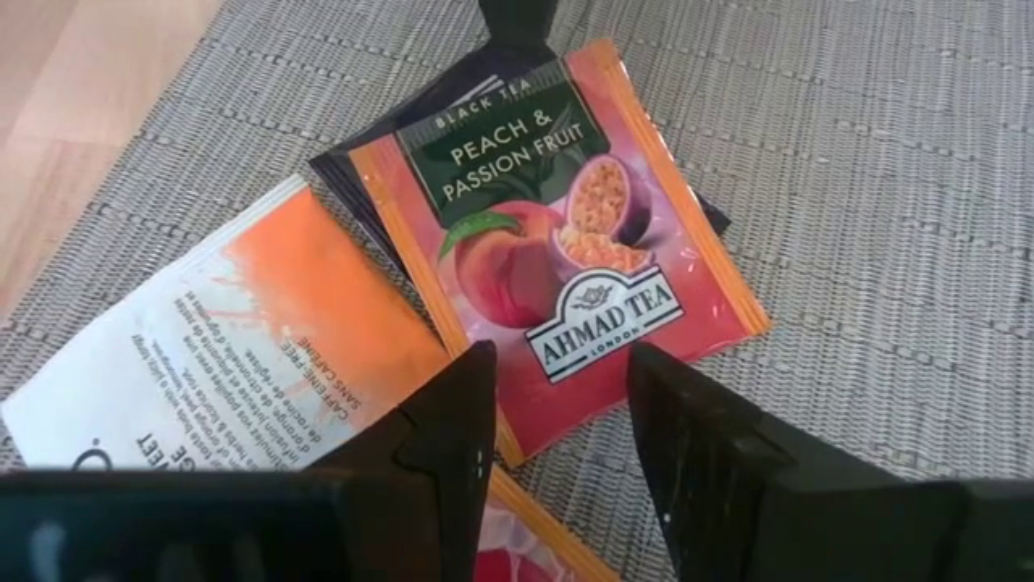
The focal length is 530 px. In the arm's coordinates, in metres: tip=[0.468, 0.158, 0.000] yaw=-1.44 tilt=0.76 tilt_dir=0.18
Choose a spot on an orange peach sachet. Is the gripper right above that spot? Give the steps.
Orange peach sachet: pixel (559, 243)
Where the gripper would land: (567, 381)
Error right in the image ≈ -0.001 m
Error up in the image ≈ 0.027 m
Image right, in the arm's axes = (cos(yaw), sin(yaw)) = (cos(-1.44), sin(-1.44)) = (0.130, -0.991)
Image up, in the arm's axes = (-sin(yaw), cos(yaw)) = (0.991, 0.130)
Move = error right × image right + error up × image up = -0.001 × (0.130, -0.991) + 0.027 × (0.991, 0.130) = (0.027, 0.005) m
Goal = tip + move = (0.468, 0.158) + (0.027, 0.005) = (0.495, 0.163) m
Distance to move = √(0.027² + 0.005²) = 0.027 m
Lined up (within 0.02 m)? 0.027 ≥ 0.02, so no
